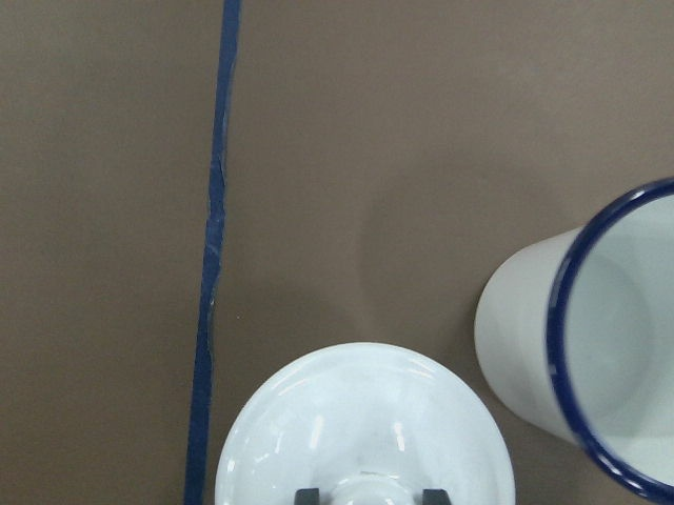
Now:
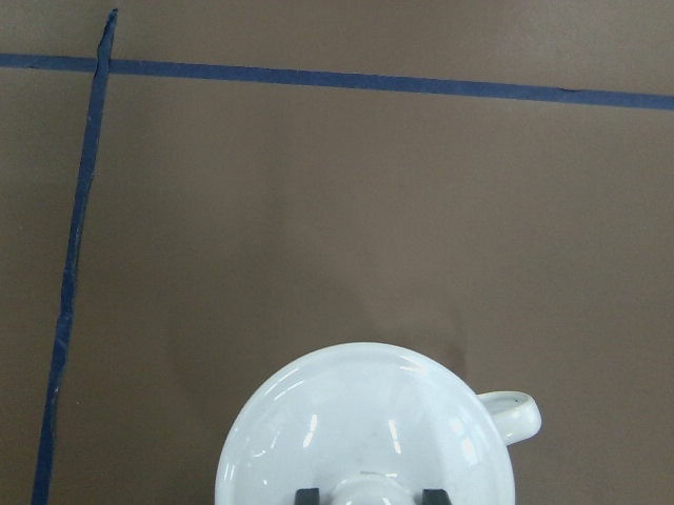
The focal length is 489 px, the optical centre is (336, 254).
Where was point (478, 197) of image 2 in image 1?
[671, 77]
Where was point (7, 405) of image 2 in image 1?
[151, 324]
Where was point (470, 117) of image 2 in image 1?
out of view
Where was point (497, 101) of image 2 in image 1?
out of view
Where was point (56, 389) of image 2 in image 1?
[211, 302]
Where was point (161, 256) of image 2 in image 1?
[325, 145]
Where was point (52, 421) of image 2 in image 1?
[208, 339]
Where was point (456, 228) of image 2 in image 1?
[651, 110]
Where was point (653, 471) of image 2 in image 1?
out of view
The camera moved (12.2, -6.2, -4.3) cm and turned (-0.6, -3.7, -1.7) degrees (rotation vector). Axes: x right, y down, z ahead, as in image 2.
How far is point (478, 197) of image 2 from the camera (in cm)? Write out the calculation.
Same point in image 1: (671, 77)
Lens distortion: small
Without the rotation = (671, 77) rotated by (0.6, 3.7, 1.7) degrees = (727, 73)
Parallax in x = 727 − 478 = 249 px
Pixels from centre = 727 − 336 = 391 px
Depth = (focal length × move right − pixels from centre × move ahead) / parallax = (489 × 12.2 − 391 × (-4.3)) / 249 = (5965.8 − (-1681.3)) / 249 = 7647.1 / 249 = 30.7 cm
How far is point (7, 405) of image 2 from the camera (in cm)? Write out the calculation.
Same point in image 1: (151, 324)
Lens distortion: small
Without the rotation = (151, 324) rotated by (0.6, 3.7, 1.7) degrees = (185, 312)
Parallax in x = 185 − 7 = 178 px
Pixels from centre = 185 − 336 = -151 px
Depth = (focal length × move right − pixels from centre × move ahead) / parallax = (489 × 12.2 − (-151) × (-4.3)) / 178 = (5965.8 − 649.3) / 178 = 5316.5 / 178 = 29.9 cm
